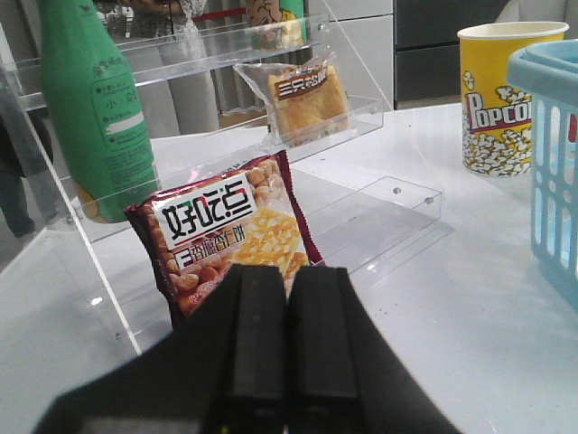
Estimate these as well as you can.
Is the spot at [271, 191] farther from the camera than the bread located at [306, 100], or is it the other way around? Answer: The bread located at [306, 100].
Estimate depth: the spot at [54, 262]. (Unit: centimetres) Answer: About 50.9 cm.
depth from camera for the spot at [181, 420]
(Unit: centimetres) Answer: About 6.1 cm.
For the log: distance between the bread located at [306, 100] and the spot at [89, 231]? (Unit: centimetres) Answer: About 23.5 cm.
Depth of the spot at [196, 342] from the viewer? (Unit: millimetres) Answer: About 81 mm.
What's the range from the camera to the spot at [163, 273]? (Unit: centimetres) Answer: About 32.8 cm.
